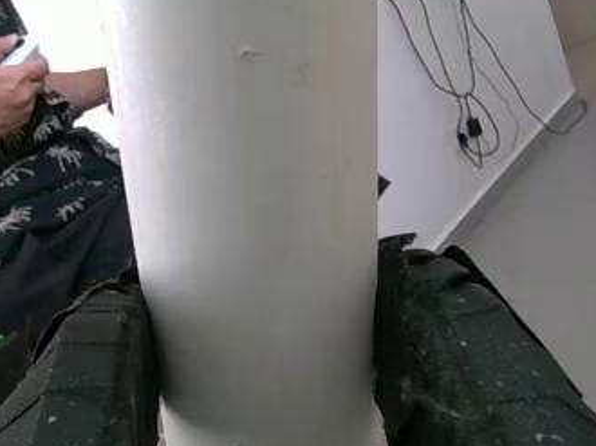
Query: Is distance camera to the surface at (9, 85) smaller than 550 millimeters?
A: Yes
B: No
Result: B
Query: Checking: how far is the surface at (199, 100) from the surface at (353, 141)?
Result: 19 millimeters
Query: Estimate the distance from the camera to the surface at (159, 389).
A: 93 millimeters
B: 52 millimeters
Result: A
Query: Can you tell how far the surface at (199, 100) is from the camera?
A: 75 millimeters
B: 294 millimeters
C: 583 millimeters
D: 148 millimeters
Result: A
